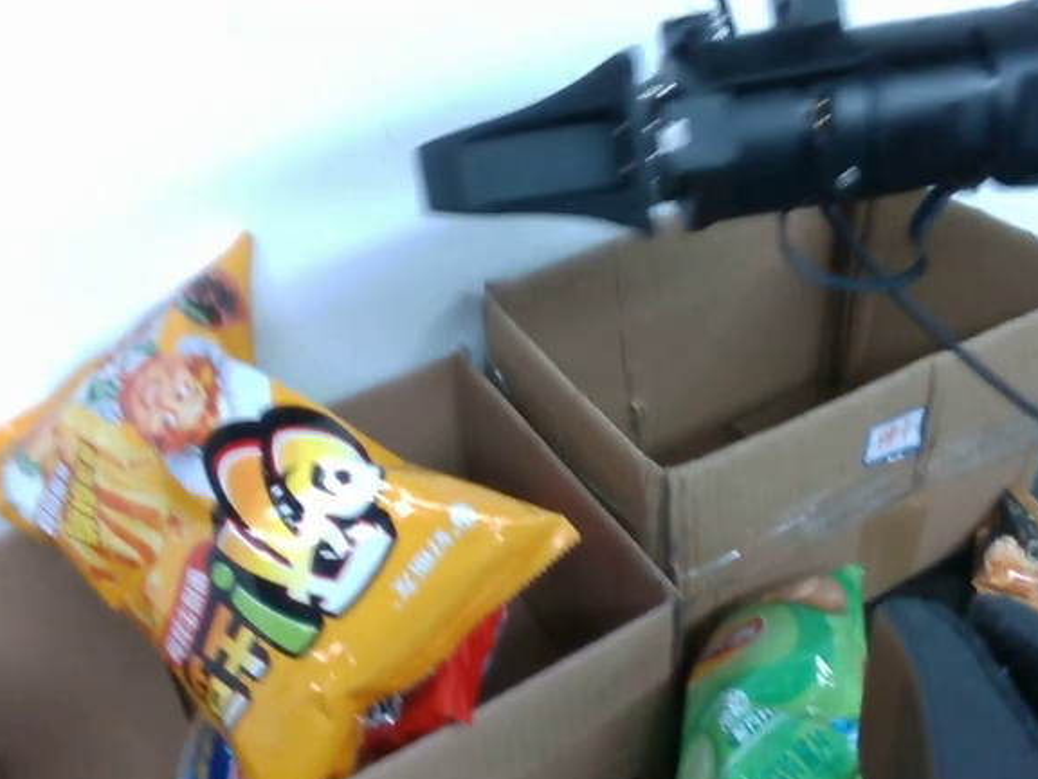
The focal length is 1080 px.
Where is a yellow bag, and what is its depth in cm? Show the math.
Location: (278, 568)
Endpoints: (115, 349), (422, 676)
Span in the image = √((422 - 115)² + (676 - 349)²) = 449 px
Physical span ≈ 18.9 cm
Distance from the camera = focal length · physical span / span in the image = 1080 · 18.9 / 449 = 45.5 cm
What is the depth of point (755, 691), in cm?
44.3
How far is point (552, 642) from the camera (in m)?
0.620
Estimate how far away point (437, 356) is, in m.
0.611
